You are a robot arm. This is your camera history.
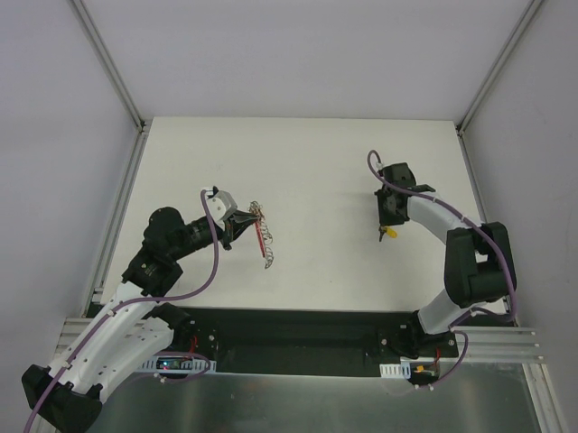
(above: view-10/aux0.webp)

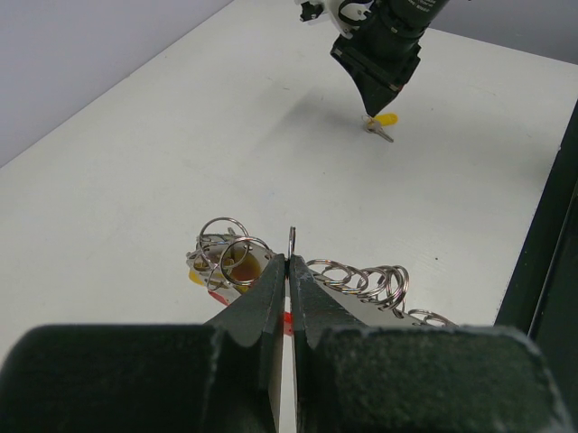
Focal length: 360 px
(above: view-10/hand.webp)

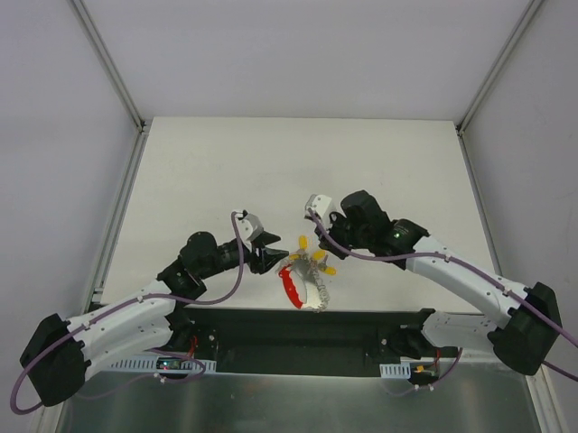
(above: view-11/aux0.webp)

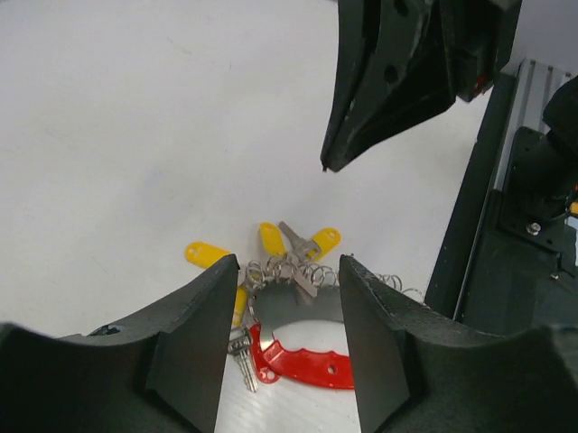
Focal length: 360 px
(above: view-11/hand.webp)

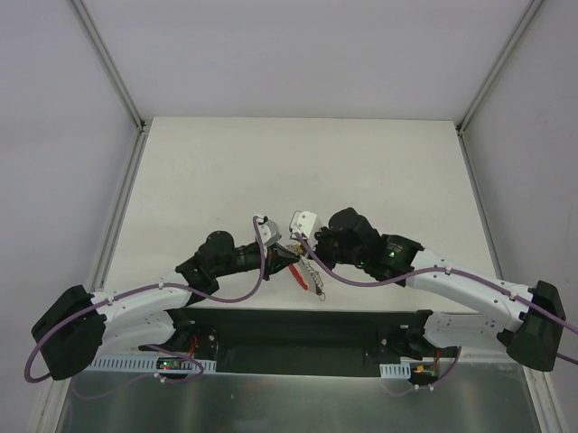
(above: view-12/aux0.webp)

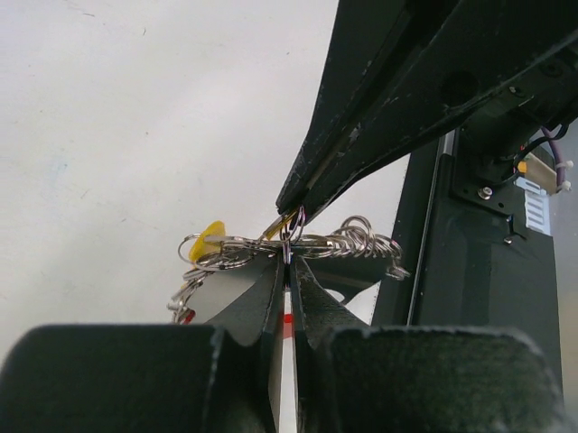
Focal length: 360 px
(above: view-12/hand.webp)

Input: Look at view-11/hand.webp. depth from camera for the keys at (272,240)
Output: Somewhere near 340 millimeters.
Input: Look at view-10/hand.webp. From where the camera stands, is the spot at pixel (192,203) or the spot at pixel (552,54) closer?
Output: The spot at pixel (192,203) is nearer.
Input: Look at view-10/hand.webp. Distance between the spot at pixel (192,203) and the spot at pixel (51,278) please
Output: Around 192 millimeters, point to point.
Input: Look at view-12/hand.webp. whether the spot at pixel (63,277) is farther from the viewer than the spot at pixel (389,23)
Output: Yes
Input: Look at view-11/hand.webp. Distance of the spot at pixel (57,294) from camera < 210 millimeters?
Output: No
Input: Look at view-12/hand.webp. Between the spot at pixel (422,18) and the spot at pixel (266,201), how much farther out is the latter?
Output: It's 251 millimeters farther away.
